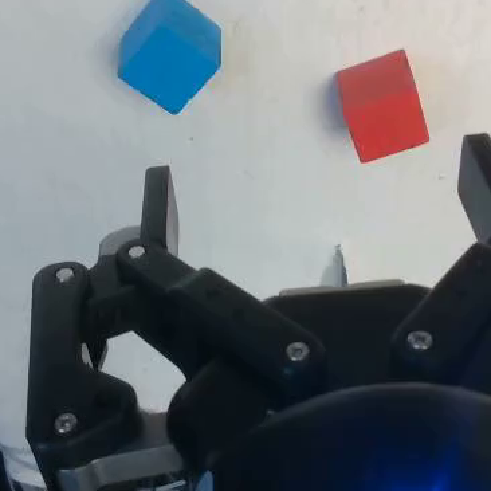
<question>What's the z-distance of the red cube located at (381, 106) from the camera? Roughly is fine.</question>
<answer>21 inches</answer>
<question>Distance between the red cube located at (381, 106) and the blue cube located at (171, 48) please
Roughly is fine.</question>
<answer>6 inches</answer>
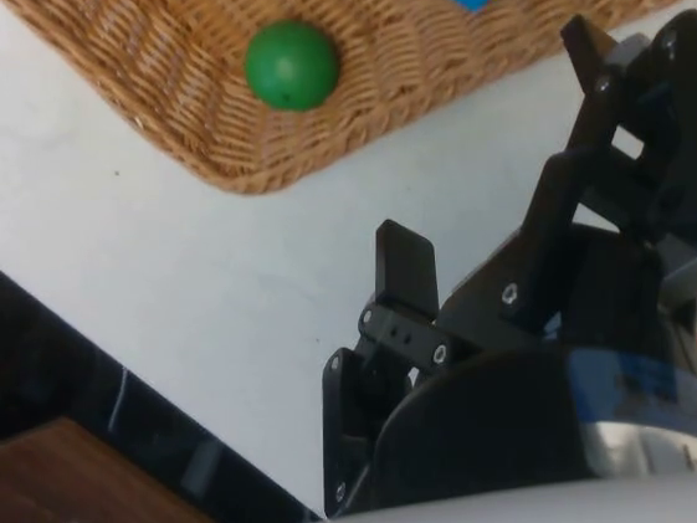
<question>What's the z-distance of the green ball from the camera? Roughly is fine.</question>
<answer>14 inches</answer>
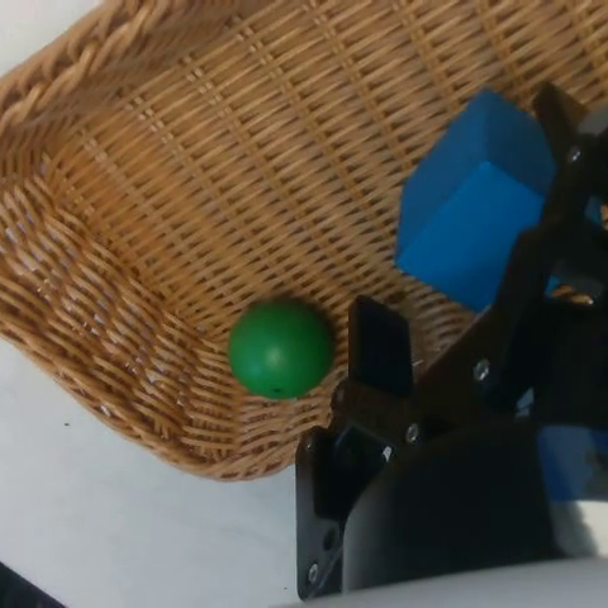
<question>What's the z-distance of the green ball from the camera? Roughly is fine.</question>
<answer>12 inches</answer>
